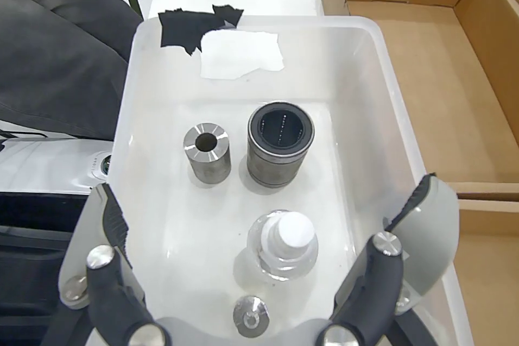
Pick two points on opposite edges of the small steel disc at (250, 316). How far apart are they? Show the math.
Real size ~ 2.2 cm
Edges: (234, 321), (267, 312)
Apparent size = sqrt((267 - 234)**2 + (321 - 312)**2) = 34 px
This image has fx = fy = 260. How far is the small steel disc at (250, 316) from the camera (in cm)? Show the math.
Depth = focal length * real size / apparent size = 260 * 2.2 / 34 = 16.8 cm
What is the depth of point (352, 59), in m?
0.237
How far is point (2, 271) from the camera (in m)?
0.472
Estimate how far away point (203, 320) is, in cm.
21.1
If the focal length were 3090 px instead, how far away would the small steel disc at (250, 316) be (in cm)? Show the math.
Depth = focal length * real size / apparent size = 3090 * 2.2 / 34 = 199.9 cm
